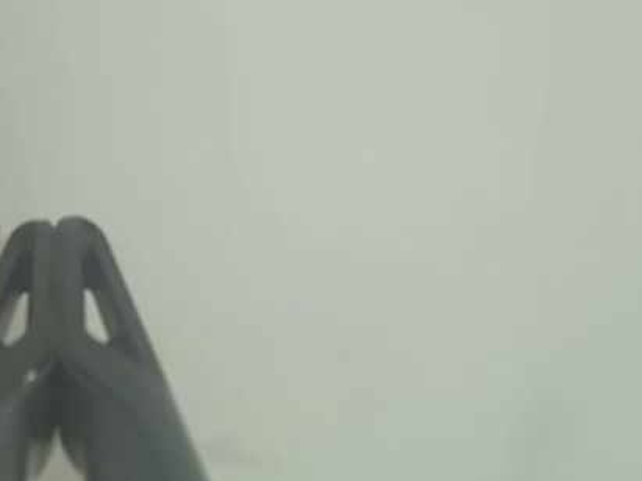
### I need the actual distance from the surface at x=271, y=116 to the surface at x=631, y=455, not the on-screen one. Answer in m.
My estimate is 0.65 m.

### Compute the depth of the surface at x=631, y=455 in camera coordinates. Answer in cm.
Maybe 105 cm.

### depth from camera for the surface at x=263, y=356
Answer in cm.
It's roughly 85 cm from the lens.

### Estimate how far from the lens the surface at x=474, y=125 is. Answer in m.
The surface at x=474, y=125 sits about 0.72 m away.

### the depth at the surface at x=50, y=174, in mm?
Roughly 660 mm.

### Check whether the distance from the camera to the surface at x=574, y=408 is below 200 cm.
yes

